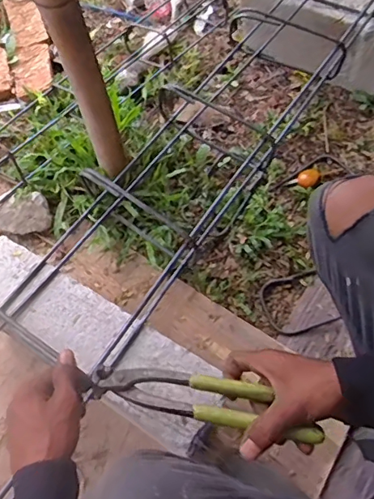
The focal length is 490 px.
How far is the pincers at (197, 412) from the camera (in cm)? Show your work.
Opposite edges: (91, 382), (322, 430)
True span ≈ 23.2 cm
Span in pixels = sqrt((322 - 91)^2 + (430 - 382)^2) = 236 px
Depth = focal length * true span / span in pixels = 490 * 23.2 / 236 = 48.2 cm
